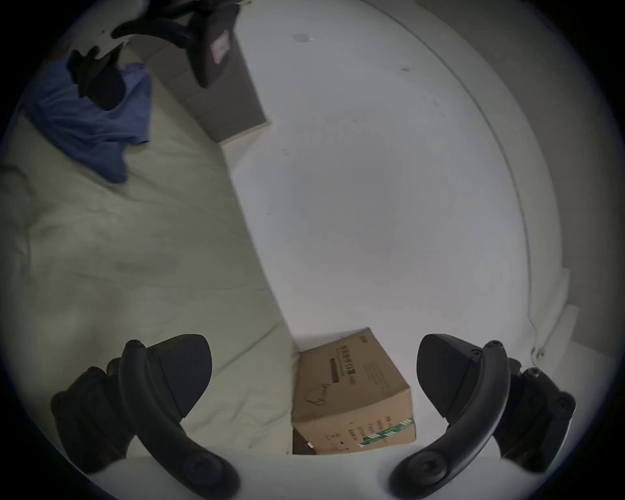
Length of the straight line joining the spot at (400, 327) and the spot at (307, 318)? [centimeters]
Roughly 63.7 cm
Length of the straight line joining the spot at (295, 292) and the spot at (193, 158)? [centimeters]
Roughly 89.3 cm
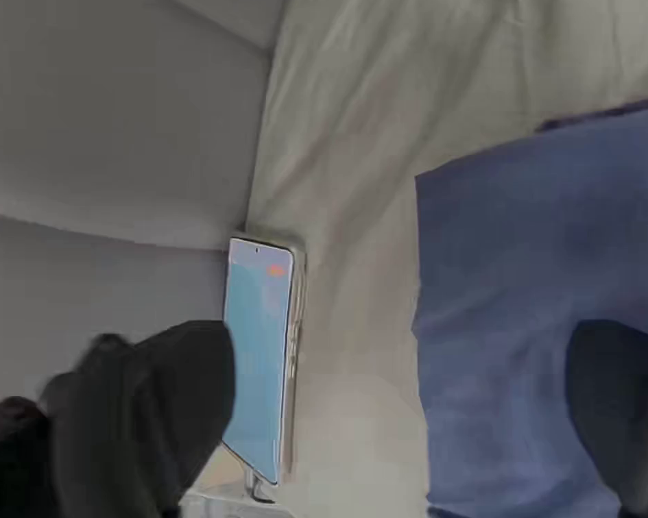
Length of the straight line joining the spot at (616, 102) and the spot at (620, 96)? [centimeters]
Roughly 0.3 cm
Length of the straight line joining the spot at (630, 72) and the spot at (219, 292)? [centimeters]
Roughly 34.4 cm
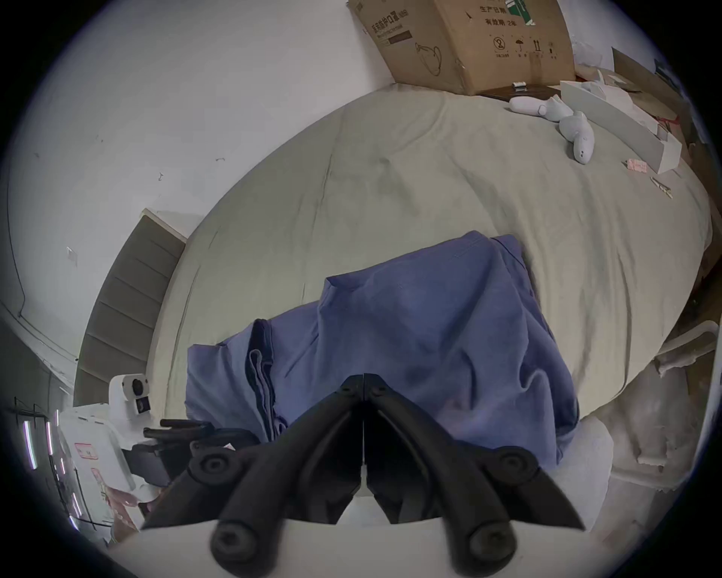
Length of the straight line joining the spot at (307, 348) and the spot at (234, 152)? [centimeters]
Roughly 111.0 cm
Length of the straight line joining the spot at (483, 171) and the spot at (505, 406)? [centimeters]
Roughly 25.9 cm
